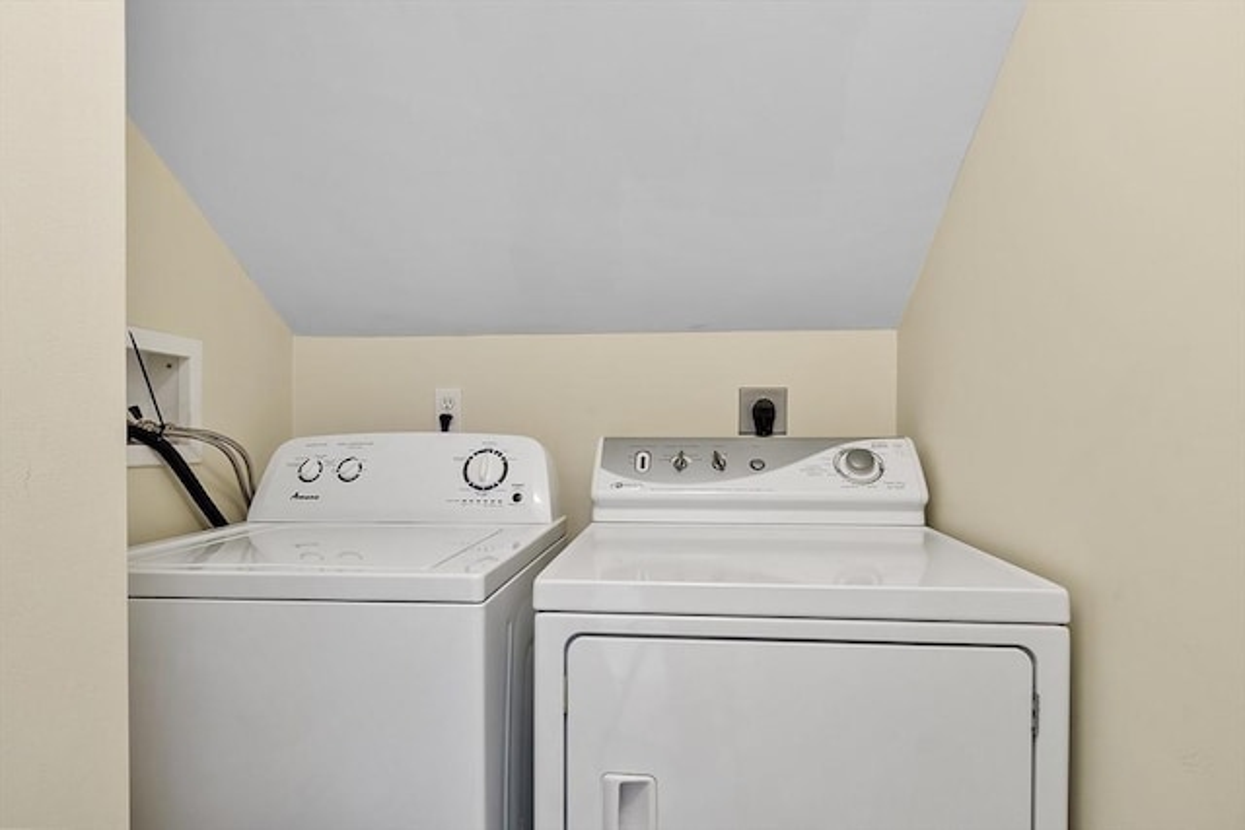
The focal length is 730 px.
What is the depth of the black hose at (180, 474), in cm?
135.2
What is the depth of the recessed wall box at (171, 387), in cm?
139.0
